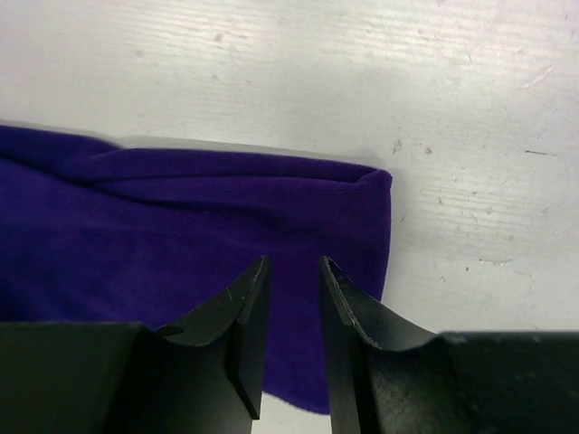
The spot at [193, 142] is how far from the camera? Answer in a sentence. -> The spot at [193, 142] lies at roughly 193 millimeters from the camera.
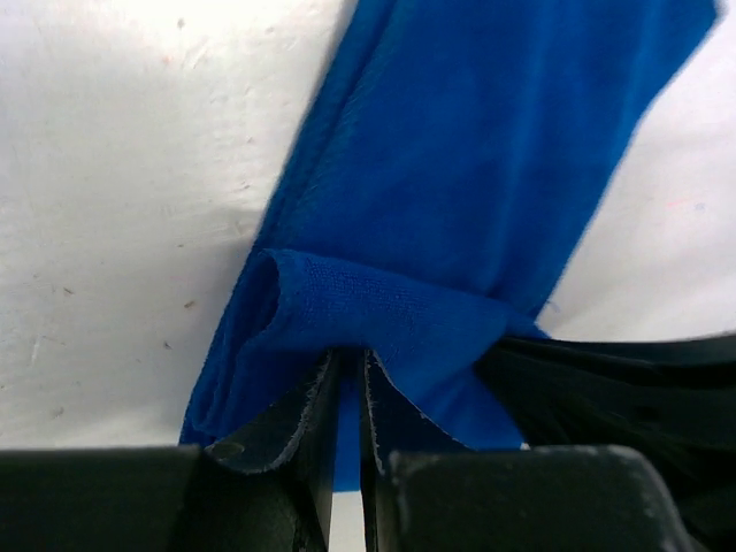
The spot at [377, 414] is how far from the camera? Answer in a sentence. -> The spot at [377, 414] lies at roughly 94 millimeters from the camera.
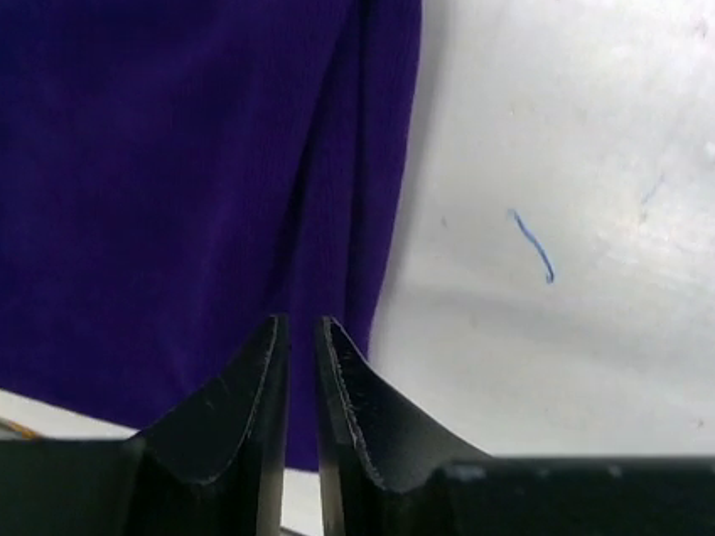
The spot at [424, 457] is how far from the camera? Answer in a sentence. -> The spot at [424, 457] lies at roughly 75 millimeters from the camera.
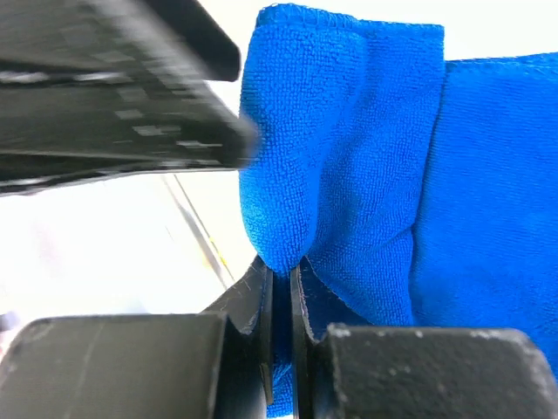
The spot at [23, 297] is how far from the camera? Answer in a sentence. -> The spot at [23, 297] lies at roughly 508 millimeters from the camera.
